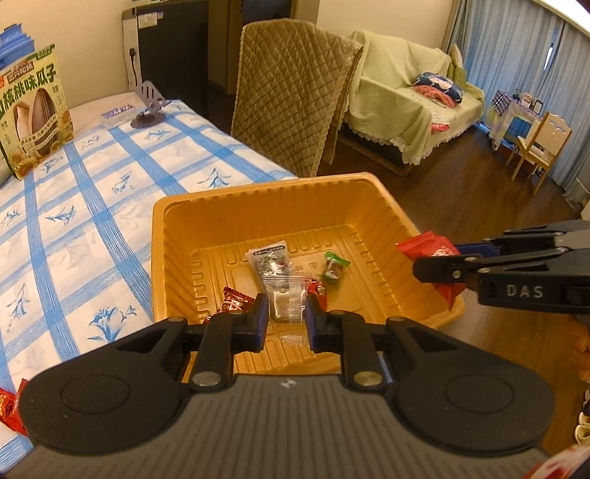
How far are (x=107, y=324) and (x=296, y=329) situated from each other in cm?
20.2

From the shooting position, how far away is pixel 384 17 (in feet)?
5.903

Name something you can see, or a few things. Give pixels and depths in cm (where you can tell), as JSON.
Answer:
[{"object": "orange plastic tray", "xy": [258, 206], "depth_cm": 31.6}, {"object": "sunflower-seed box", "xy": [32, 113]}, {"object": "covered sofa", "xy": [405, 99], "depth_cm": 148.0}, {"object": "green candy", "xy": [334, 266], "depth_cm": 30.7}, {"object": "red candy", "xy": [233, 298], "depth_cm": 26.5}, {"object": "small clear snack packet", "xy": [285, 303]}]

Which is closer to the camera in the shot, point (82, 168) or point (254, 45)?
point (82, 168)

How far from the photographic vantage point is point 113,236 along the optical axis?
317 millimetres

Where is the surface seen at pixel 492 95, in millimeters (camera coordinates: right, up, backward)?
(2991, 2004, -2816)

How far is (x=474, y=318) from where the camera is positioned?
1.149 metres

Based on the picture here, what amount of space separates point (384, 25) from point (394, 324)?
108.38 inches

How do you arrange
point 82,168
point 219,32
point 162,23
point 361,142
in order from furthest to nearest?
point 219,32, point 361,142, point 162,23, point 82,168

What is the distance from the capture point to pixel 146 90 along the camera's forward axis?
49.4 cm

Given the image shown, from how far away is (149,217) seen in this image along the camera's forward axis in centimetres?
34.7

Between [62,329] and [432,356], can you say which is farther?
[62,329]

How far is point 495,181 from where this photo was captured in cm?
212.3

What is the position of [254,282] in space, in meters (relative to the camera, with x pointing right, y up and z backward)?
(-0.036, -0.054, -0.298)

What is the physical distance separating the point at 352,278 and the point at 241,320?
23.7 cm

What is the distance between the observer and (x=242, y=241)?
334 mm

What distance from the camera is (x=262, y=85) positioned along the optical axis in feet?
2.779

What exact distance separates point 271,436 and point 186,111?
0.695m
